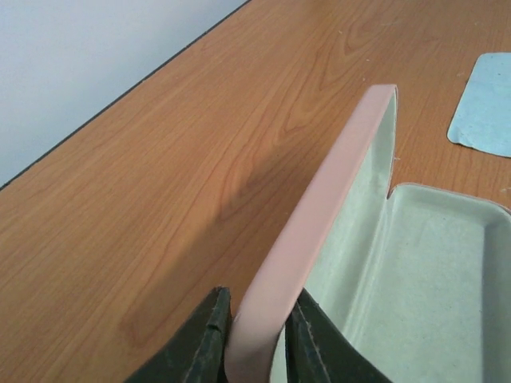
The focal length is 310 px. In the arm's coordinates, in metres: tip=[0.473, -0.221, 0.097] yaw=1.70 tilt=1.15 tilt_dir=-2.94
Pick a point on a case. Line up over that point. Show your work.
Case: pixel (407, 267)
Going straight down, the gripper lands at: (257, 306)
Error right in the picture ≈ 0.076 m
Error up in the picture ≈ 0.050 m
Picture right, in the arm's axes = (cos(yaw), sin(yaw)) = (cos(1.70), sin(1.70)) = (-0.129, 0.992)
Picture up, in the arm's axes = (-sin(yaw), cos(yaw)) = (-0.992, -0.129)
Move = error right * picture right + error up * picture up = 0.076 * (-0.129, 0.992) + 0.050 * (-0.992, -0.129) = (-0.059, 0.069) m
Target = tip + move = (0.473, -0.221) + (-0.059, 0.069) = (0.414, -0.152) m
Length of the move = sqrt((-0.059)^2 + 0.069^2) = 0.091 m
Lined up before moving (within 0.02 m)? 0.091 >= 0.02, so no
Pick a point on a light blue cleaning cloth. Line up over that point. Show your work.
Light blue cleaning cloth: pixel (480, 127)
Going straight down, the gripper lands at: (257, 306)
Error right in the picture ≈ 0.164 m
Error up in the picture ≈ 0.161 m
Picture right, in the arm's axes = (cos(yaw), sin(yaw)) = (cos(1.70), sin(1.70)) = (-0.129, 0.992)
Picture up, in the arm's axes = (-sin(yaw), cos(yaw)) = (-0.992, -0.129)
Move = error right * picture right + error up * picture up = 0.164 * (-0.129, 0.992) + 0.161 * (-0.992, -0.129) = (-0.181, 0.142) m
Target = tip + move = (0.473, -0.221) + (-0.181, 0.142) = (0.292, -0.079) m
Length of the move = sqrt((-0.181)^2 + 0.142^2) = 0.230 m
Lined up before moving (within 0.02 m)? 0.230 >= 0.02, so no
